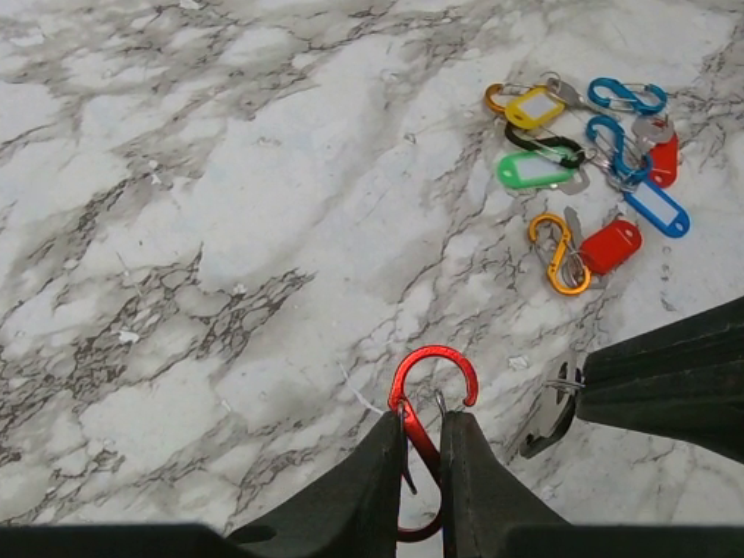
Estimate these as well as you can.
**Which side of the frame, left or right, is free of the marble?
(A) right
(B) left**
A

**If the red tag @ (605,250) and the red S-clip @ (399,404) exchange spots in this image, where does the red tag @ (605,250) sit relative to the red S-clip, right or left?
(A) left
(B) right**
A

**Does a leftward nudge carry the marble toward the centre or away from the centre of the image?
(A) toward the centre
(B) away from the centre**
B

**When adding a border on one side to centre the red tag @ (605,250), which side is left without a border, left or right?
(A) left
(B) right**
A

**When painting this scene from back to front, would the red S-clip be painted before the red tag @ (605,250)?
(A) no
(B) yes**
A

**Does `assert z(the red S-clip) >= z(the red tag @ (605,250))` pass, with z the distance along the camera's optical axis?
(A) yes
(B) no**
B

